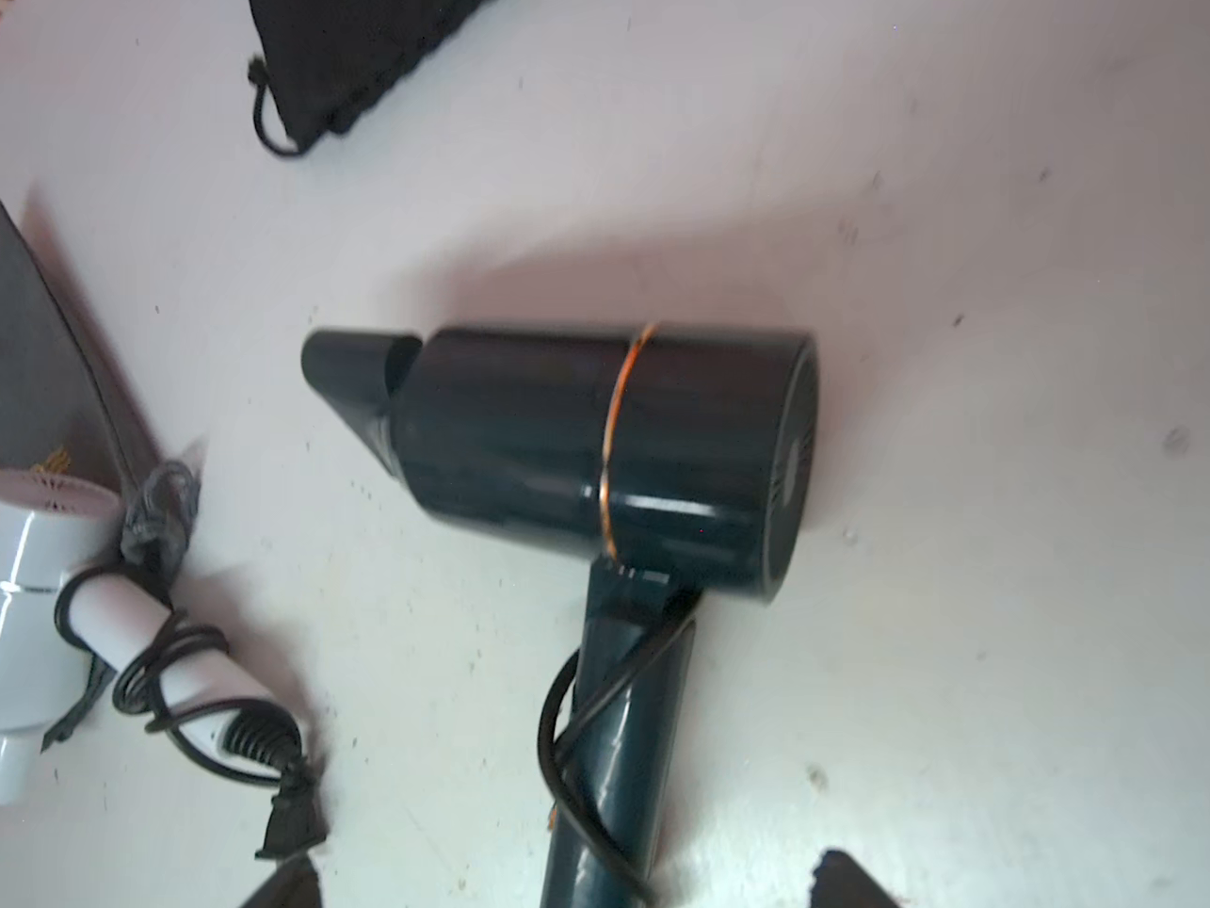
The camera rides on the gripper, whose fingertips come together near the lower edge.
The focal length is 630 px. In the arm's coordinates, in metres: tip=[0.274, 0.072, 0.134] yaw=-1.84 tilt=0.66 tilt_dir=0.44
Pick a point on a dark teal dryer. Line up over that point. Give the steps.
Dark teal dryer: at (577, 434)
Going straight down, the gripper lands at: (747, 700)
Error right in the picture ≈ -0.031 m
Error up in the picture ≈ 0.074 m
Picture right, in the arm's axes = (cos(yaw), sin(yaw)) = (cos(-1.84), sin(-1.84)) = (-0.266, -0.964)
Picture up, in the arm's axes = (-sin(yaw), cos(yaw)) = (0.964, -0.266)
Move = error right * picture right + error up * picture up = -0.031 * (-0.266, -0.964) + 0.074 * (0.964, -0.266) = (0.080, 0.010) m
Target = tip + move = (0.274, 0.072) + (0.080, 0.010) = (0.354, 0.082) m
Length of the move = sqrt(0.080^2 + 0.010^2) = 0.081 m
Lined up already (within 0.02 m)? 0.081 >= 0.02, so no
